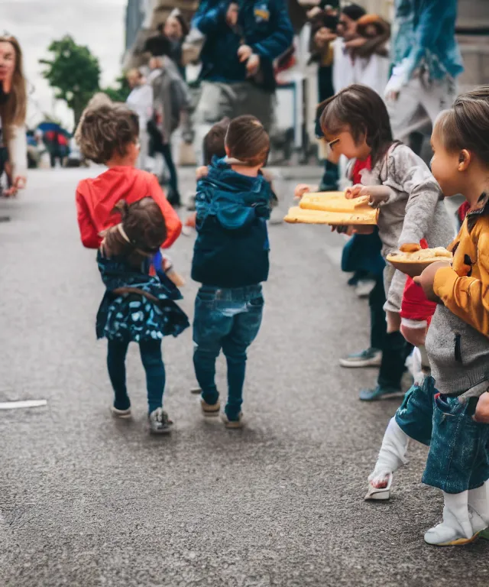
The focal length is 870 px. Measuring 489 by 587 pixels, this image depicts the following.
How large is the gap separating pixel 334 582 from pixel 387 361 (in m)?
2.07

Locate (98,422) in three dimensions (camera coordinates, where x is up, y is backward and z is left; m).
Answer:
(-0.66, -4.48, 0.75)

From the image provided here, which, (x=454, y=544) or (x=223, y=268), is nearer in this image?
(x=454, y=544)

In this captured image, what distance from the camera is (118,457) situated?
4004mm

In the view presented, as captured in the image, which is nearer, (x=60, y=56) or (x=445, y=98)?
(x=445, y=98)

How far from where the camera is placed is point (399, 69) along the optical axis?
21.0ft

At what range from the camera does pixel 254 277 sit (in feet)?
14.0

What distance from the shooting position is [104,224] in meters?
4.36

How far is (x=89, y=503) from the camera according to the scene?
11.5ft

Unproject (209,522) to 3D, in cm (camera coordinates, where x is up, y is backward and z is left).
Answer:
(-87, -332, 13)

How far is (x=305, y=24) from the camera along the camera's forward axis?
18.2 metres

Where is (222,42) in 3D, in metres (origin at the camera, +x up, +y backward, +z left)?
(2.52, -8.76, 0.22)

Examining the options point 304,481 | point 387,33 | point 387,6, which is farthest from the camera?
point 387,6

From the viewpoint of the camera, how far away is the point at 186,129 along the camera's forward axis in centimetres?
1299

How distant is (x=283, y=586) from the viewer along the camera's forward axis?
2836mm

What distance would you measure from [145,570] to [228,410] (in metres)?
1.53

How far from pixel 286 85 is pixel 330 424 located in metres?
18.3

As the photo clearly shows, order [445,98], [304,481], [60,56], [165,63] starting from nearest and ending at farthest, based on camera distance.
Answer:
[304,481] → [445,98] → [165,63] → [60,56]

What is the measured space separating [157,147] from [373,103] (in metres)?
7.30

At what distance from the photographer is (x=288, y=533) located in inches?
127

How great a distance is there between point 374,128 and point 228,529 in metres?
1.80

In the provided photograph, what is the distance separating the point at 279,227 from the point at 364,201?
636cm

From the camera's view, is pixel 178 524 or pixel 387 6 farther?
pixel 387 6
